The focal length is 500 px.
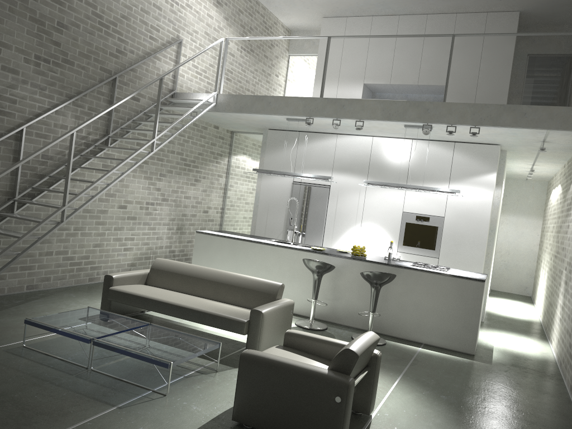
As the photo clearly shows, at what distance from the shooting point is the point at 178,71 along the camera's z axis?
8.73 meters

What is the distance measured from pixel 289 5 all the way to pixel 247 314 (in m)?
8.25

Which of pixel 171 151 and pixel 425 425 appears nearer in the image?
pixel 425 425

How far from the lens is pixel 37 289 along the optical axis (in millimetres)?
6725

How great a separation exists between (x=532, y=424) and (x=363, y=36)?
218 inches

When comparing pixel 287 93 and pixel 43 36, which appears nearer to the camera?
pixel 43 36

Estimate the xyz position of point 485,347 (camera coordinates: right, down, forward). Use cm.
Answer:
(275, 183, 685)

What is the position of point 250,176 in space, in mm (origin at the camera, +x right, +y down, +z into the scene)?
(-755, -803, 10545)

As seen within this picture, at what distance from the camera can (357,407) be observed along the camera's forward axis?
400cm

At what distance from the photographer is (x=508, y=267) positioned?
42.9ft

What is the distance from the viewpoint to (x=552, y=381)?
5640 mm

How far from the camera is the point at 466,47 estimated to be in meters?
10.3

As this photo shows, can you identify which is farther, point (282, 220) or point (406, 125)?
point (282, 220)

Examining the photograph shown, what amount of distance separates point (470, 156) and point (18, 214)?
6.74m

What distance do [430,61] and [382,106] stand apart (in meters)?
4.04

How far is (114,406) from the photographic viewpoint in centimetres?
361

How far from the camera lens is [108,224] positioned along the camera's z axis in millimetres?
7763

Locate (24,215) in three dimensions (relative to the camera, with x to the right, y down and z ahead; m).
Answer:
(-3.18, 0.02, 6.02)

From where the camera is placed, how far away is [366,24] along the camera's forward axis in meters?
11.1

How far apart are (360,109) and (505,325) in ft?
15.0

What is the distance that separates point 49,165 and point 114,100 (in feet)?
4.79

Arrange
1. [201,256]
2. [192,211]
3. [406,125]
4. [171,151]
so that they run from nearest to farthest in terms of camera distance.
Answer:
[406,125], [201,256], [171,151], [192,211]

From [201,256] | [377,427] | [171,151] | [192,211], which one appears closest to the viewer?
[377,427]
